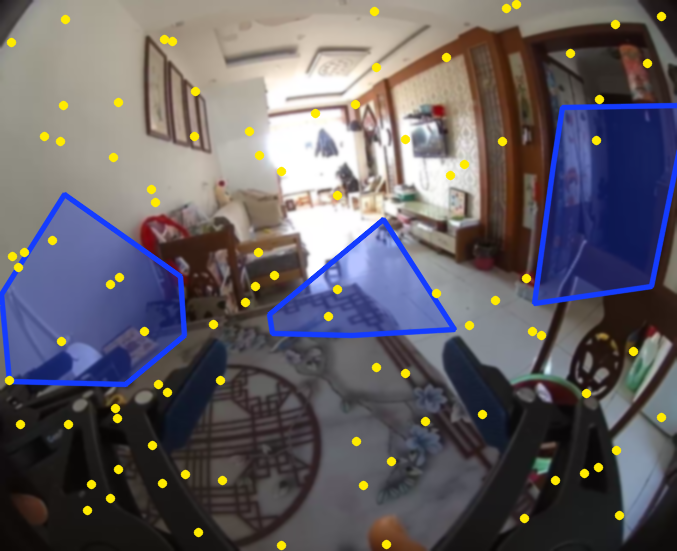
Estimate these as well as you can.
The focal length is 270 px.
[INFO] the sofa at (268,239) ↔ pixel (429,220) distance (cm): 185
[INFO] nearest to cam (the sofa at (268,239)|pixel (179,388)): pixel (179,388)
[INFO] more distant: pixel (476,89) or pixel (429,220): pixel (429,220)
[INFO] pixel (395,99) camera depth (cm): 335
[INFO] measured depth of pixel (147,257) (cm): 108
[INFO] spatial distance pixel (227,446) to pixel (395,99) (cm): 434
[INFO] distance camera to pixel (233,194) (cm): 337
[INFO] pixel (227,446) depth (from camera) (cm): 35
